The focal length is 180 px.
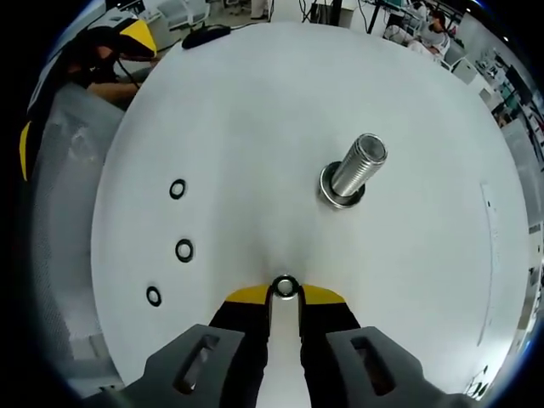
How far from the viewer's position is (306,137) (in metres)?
0.153

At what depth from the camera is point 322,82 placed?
17.7 centimetres

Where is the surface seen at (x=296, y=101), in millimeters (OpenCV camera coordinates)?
(19, -112, 167)

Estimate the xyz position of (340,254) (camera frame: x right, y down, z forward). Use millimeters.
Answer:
(46, 35, 126)

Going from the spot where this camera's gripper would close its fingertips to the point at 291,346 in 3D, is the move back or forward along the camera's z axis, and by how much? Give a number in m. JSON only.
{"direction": "back", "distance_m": 0.018}

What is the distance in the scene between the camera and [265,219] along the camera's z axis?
134 millimetres

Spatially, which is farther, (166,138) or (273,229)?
(166,138)

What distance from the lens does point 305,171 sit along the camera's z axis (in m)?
0.144

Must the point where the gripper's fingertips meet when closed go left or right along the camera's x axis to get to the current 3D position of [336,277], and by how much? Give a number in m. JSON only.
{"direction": "right", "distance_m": 0.039}

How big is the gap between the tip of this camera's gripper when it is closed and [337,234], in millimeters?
58

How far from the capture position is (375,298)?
0.379 ft

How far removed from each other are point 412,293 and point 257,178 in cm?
17.1

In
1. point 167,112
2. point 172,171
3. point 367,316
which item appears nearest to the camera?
point 367,316

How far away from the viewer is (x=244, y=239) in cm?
13.1

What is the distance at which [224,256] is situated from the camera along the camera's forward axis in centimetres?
12.8

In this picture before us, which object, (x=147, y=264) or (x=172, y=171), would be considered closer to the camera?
(x=147, y=264)

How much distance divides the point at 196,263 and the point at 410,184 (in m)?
0.204

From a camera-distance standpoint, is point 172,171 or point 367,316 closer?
point 367,316

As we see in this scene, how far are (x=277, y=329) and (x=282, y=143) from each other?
0.500ft

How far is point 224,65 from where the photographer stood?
195 mm

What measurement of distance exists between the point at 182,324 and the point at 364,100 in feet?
0.968

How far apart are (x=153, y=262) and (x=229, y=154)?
0.118 m

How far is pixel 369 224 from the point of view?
0.432 feet

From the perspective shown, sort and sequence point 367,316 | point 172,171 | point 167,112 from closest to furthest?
point 367,316
point 172,171
point 167,112

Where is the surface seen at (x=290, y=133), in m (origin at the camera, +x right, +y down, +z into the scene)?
(0.011, -0.068, 0.155)

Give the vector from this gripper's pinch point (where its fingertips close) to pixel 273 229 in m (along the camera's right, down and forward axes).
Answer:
(-0.008, -0.045, 0.007)

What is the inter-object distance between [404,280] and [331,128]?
0.154 metres
